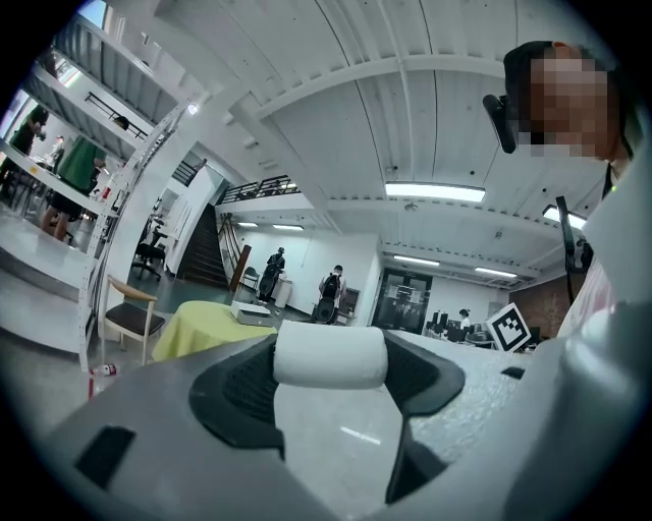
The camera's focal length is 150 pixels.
- is the surface at (334, 157) nearer to camera compared to the surface at (355, 196)
Reply YES or NO.
- YES
- Quick one: the surface at (232, 170) nearer the lens than the surface at (310, 217)? Reply YES or NO.
- NO
- Is the surface at (291, 190) set back farther from the camera than the surface at (299, 186)? Reply YES or NO.
- YES
- How far away from the viewer does the surface at (245, 147) sit? A rough figure will do.
- approx. 6.4 meters
- How long would a straight line from the surface at (232, 170) to the surface at (291, 190) be? A rough figure will do.
- approx. 5.2 meters
